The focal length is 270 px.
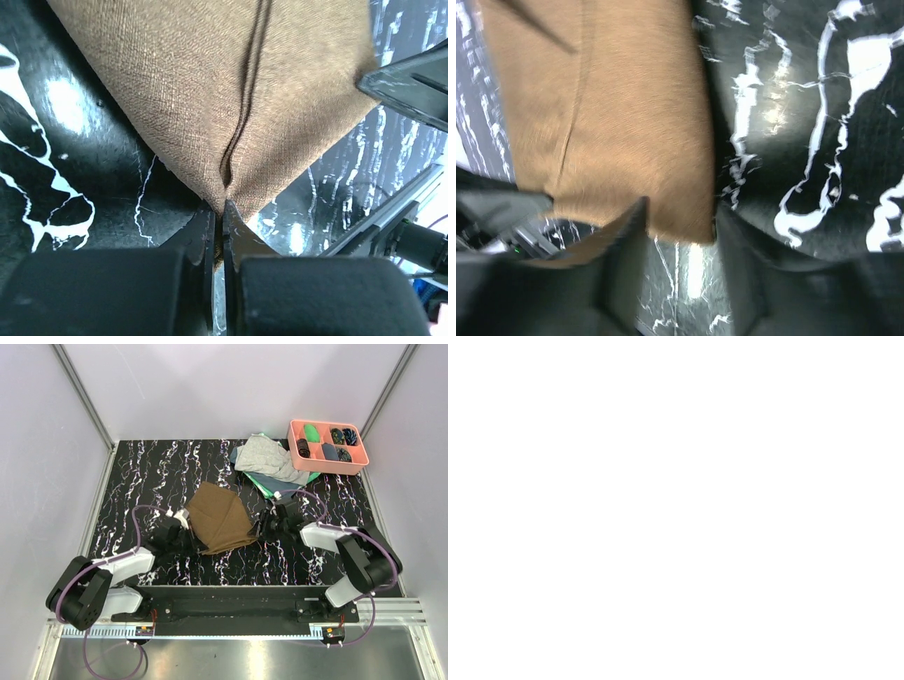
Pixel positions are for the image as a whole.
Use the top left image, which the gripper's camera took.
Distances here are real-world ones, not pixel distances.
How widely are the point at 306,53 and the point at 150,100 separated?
12.3 cm

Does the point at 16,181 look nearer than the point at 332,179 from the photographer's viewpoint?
Yes

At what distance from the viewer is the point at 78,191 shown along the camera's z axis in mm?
117

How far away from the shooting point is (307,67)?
19.0 centimetres

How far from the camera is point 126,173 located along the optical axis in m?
0.129

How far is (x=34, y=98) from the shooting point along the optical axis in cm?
9.9

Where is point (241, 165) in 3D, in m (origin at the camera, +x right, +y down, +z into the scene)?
(0.010, -0.003, 0.170)

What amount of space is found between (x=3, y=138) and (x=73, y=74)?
0.034 meters

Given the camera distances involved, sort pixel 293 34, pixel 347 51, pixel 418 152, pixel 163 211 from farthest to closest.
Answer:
pixel 418 152
pixel 347 51
pixel 293 34
pixel 163 211

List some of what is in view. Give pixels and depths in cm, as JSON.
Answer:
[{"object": "brown napkin", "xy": [231, 91], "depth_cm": 15.5}]

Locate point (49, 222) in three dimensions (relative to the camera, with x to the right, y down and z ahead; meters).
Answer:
(-0.073, 0.022, 0.113)

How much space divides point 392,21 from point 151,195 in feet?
0.973

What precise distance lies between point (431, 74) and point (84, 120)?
0.723ft

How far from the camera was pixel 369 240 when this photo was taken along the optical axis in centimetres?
40.0

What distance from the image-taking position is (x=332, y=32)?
0.202 m

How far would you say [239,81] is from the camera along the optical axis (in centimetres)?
15.7

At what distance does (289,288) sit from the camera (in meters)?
0.041

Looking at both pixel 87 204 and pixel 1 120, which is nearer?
pixel 1 120
